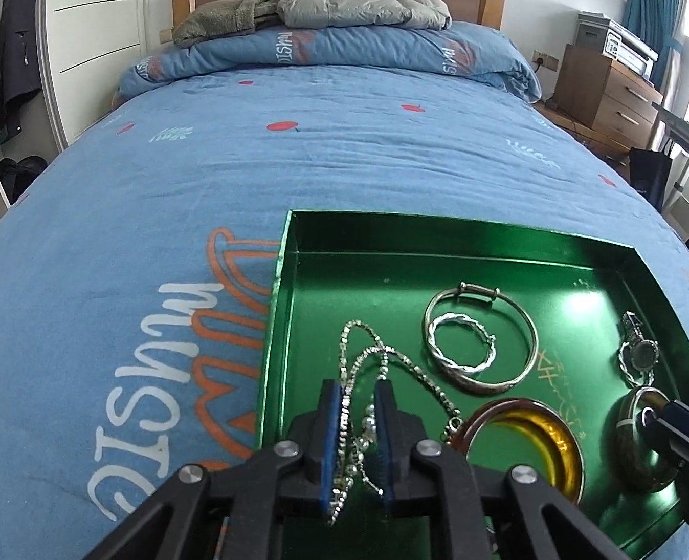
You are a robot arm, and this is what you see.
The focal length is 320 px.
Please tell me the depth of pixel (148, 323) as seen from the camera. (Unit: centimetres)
16.4
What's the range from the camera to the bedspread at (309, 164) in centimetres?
30.3
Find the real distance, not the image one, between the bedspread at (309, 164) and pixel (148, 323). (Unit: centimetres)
21.5
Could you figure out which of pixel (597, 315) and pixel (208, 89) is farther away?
pixel (208, 89)
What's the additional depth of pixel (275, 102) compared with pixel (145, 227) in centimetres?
26.0
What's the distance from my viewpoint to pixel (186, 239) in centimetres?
21.8
